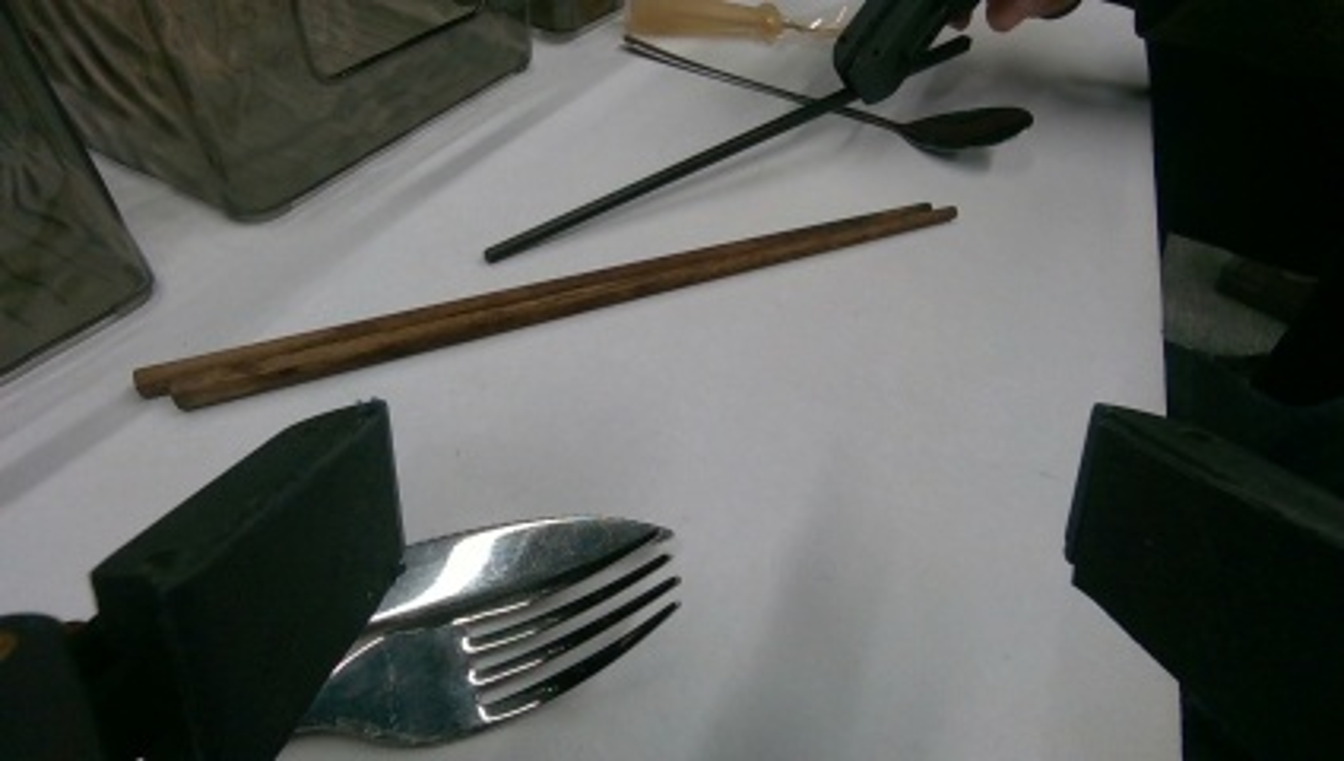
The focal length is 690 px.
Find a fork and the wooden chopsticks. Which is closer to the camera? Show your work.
Fork: at (508, 610), depth ~ 13.8 cm
Wooden chopsticks: at (540, 296), depth ~ 19.5 cm
Compare the depths: 13.8 < 19.5
Answer: fork
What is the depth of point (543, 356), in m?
0.188
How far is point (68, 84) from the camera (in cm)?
20.3
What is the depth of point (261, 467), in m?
0.069
